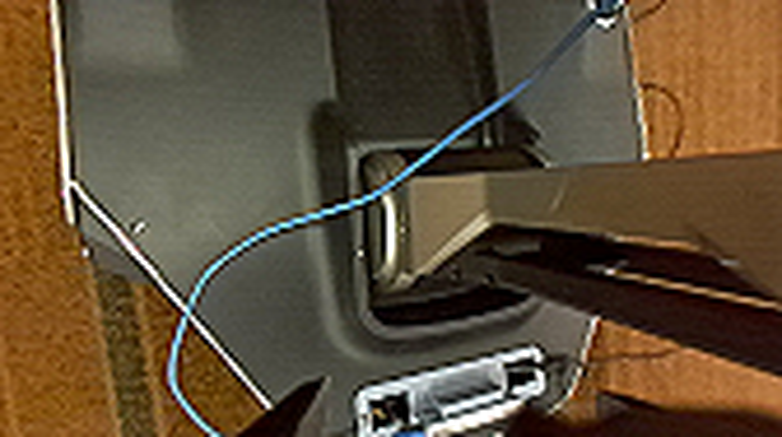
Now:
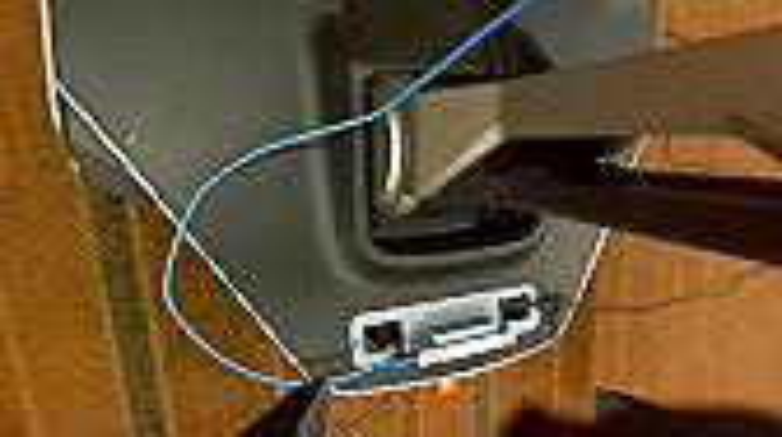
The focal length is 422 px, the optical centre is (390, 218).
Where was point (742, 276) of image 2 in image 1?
hidden
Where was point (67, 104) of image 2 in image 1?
[81, 201]
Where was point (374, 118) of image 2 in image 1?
[368, 202]
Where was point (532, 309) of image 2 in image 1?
[538, 372]
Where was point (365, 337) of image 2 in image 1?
[370, 411]
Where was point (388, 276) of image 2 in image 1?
[392, 348]
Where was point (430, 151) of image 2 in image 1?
[424, 232]
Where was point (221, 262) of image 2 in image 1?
[225, 345]
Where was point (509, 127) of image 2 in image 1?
[495, 215]
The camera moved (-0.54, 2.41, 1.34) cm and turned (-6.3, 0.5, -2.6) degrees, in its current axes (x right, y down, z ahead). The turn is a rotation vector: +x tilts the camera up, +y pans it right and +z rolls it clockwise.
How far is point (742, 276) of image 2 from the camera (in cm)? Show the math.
In image 1: hidden, so can't triangulate
Estimated depth ≈ 123.8 cm
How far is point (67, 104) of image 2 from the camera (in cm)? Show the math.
In image 1: (81, 201)
Lens distortion: small
Corrected for the turn = (81, 201) rotated by (6.3, -0.5, 2.6) degrees = (74, 139)
Disparity in y = 139 - 104 = 35 px
Pixels from centre = 139 - 218 = -79 px
Depth = (focal length × move down - pixels from centre × move ahead) / disparity = (422 × 2.41 - (-79) × 1.34) / 35 = (1017.02 - (-105.86)) / 35 = 1122.88 / 35 = 32.1 cm
